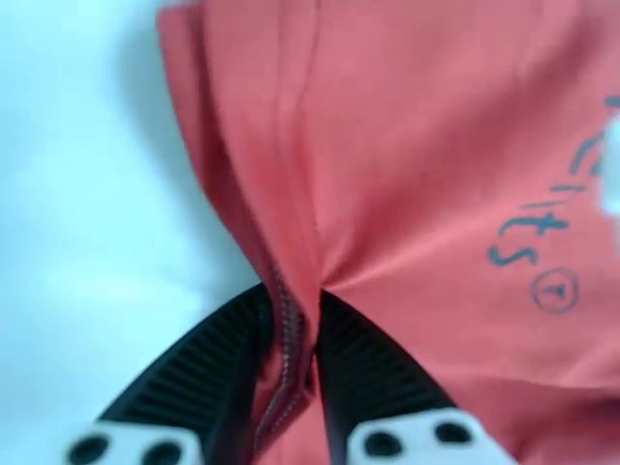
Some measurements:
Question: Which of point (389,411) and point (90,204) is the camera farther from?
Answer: Of the two, point (389,411) and point (90,204), the farther is point (90,204).

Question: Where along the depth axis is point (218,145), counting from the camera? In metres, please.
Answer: The camera sees point (218,145) at a depth of 0.113 metres.

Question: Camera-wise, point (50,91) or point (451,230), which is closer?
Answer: Between point (50,91) and point (451,230), the lens is nearest to point (50,91).

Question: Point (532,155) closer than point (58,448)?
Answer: No

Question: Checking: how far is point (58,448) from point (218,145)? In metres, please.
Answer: Point (58,448) and point (218,145) sit about 0.073 metres from each other.

